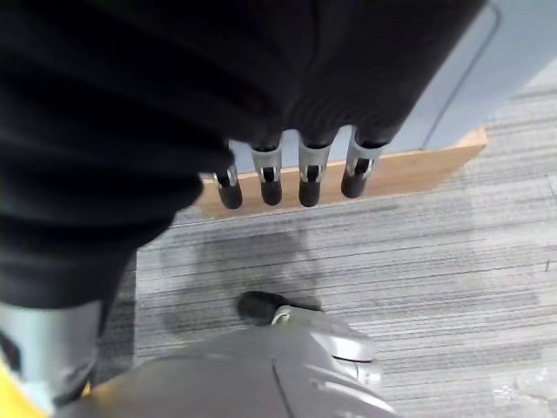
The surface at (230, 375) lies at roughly 15.6 centimetres from the camera.
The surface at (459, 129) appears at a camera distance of 34.6 centimetres.
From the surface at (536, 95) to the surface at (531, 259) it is 38.6 centimetres.
